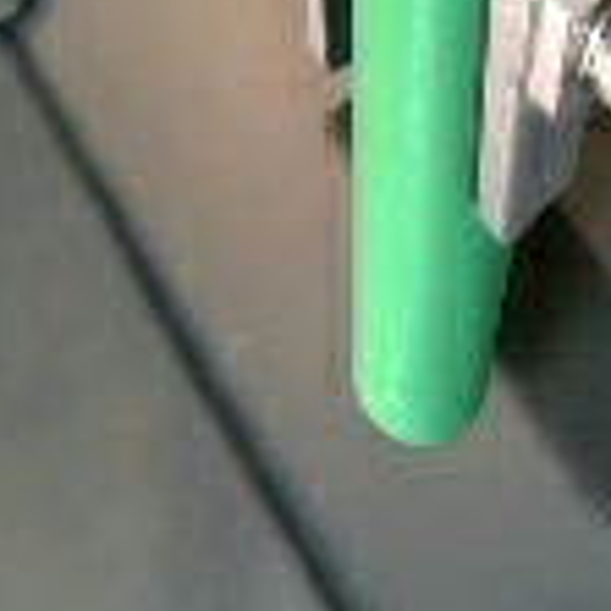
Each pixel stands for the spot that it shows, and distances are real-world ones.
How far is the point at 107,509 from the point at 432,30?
256mm

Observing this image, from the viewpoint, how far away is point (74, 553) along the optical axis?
0.342m

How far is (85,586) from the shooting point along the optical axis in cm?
33.8

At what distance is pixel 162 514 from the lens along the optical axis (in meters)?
0.342

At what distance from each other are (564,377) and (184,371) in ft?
0.572

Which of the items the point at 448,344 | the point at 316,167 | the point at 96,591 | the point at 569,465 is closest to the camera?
the point at 448,344

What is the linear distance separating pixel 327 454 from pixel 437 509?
4.8cm

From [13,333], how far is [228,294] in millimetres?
93

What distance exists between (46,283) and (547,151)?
288 millimetres

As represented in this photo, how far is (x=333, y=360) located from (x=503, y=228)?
190mm

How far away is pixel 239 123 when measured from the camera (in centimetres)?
33.2

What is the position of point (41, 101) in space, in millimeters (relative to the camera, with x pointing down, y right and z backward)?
(-70, -119, -403)

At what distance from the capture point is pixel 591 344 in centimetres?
23.3

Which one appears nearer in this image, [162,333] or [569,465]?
[569,465]

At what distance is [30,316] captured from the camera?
37.1 centimetres

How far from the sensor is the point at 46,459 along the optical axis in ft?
1.160

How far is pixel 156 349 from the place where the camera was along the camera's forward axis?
1.186 feet

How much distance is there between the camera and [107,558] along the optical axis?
13.38 inches

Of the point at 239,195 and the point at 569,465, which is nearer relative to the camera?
the point at 569,465

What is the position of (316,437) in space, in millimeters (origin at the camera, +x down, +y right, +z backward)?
(38, 5, -330)

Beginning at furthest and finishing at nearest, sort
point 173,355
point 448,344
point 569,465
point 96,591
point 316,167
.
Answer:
point 173,355 > point 96,591 > point 316,167 > point 569,465 > point 448,344

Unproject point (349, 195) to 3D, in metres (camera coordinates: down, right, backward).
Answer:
(-0.029, 0.016, -0.304)
